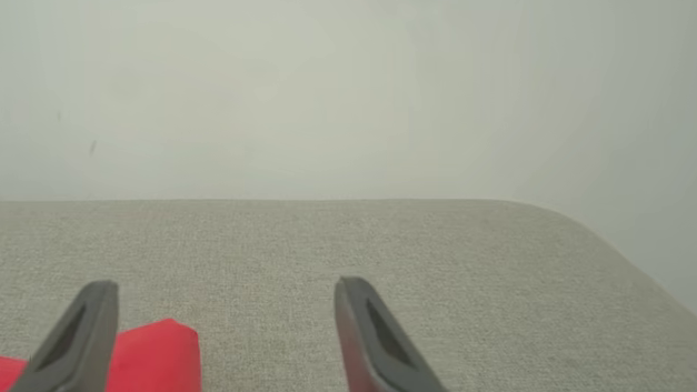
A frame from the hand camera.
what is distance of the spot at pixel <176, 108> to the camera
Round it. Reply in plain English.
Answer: The spot at pixel <176, 108> appears at a camera distance of 60 centimeters.
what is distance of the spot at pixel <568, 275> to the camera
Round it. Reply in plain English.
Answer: The spot at pixel <568, 275> appears at a camera distance of 42 centimeters.
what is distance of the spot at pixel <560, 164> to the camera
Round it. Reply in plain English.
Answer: The spot at pixel <560, 164> appears at a camera distance of 71 centimeters.
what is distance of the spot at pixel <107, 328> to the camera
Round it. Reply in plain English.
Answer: The spot at pixel <107, 328> appears at a camera distance of 9 centimeters.
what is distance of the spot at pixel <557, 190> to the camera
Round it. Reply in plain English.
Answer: The spot at pixel <557, 190> appears at a camera distance of 72 centimeters.
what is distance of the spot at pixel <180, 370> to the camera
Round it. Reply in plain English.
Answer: The spot at pixel <180, 370> appears at a camera distance of 22 centimeters.
